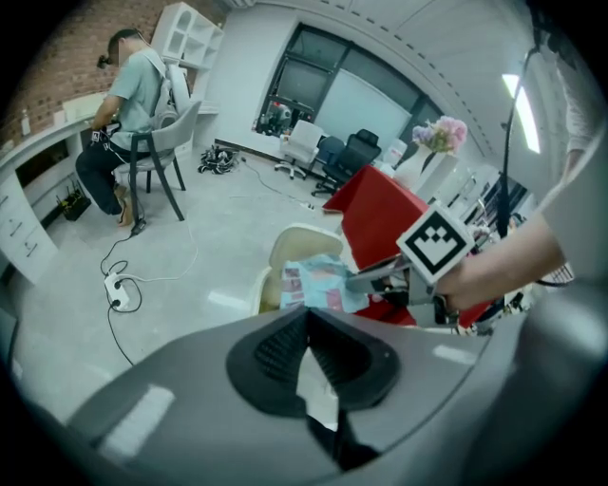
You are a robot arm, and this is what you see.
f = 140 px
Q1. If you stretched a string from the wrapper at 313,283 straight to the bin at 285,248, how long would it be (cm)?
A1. roughly 17.8 cm

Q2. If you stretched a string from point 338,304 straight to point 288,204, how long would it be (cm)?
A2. roughly 144.0 cm

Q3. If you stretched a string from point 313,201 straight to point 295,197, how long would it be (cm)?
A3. roughly 24.1 cm

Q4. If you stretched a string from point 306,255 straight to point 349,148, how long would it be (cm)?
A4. roughly 208.1 cm

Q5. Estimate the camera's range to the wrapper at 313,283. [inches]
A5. I'd estimate 9.7 in.

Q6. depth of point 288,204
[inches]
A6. Depth: 61.6 in.

